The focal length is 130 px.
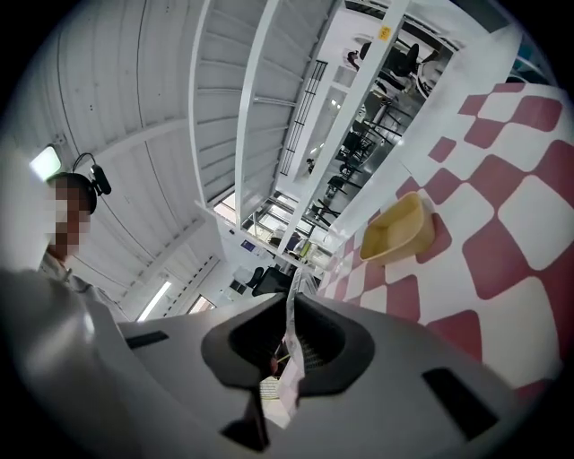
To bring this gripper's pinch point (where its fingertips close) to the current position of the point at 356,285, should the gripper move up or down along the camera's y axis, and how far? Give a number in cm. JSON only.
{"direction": "down", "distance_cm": 9.1}

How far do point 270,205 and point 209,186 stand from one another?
16.064ft

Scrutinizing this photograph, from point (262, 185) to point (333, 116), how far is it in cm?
592.5

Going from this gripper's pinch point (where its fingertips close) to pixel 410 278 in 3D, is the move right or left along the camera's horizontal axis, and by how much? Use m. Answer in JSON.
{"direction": "right", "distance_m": 0.201}

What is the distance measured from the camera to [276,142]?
0.975 m

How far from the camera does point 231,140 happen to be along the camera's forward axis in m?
1.031

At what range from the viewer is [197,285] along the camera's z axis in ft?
10.935

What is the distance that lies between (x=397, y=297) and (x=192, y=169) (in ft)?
8.512

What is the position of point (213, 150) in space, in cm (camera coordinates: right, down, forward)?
(-61.0, -63.2, 92.1)

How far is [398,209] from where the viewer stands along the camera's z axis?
0.796 feet

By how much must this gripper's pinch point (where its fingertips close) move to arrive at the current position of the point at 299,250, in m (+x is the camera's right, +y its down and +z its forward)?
(0.039, 0.023, 0.355)

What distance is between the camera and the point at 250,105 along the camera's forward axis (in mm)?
457

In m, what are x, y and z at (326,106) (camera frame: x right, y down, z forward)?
(1.539, -5.086, 4.399)

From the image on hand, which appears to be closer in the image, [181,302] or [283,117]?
[283,117]

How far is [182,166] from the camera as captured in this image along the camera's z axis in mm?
1591

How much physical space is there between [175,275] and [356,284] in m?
3.741

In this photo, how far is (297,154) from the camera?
6193 mm

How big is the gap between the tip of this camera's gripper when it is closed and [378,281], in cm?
23.8

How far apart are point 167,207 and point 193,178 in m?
0.630

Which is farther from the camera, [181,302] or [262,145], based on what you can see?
[181,302]

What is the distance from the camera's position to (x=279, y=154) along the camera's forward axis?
1.133 m

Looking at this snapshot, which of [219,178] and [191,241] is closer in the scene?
[219,178]

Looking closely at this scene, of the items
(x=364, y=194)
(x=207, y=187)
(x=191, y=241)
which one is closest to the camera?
(x=364, y=194)

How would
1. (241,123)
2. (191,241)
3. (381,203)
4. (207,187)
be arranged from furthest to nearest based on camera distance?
(191,241), (207,187), (381,203), (241,123)

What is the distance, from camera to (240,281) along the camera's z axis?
353.1cm

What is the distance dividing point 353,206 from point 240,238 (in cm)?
434.2

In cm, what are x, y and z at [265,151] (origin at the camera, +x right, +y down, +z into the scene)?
(-17.9, -56.1, 89.5)
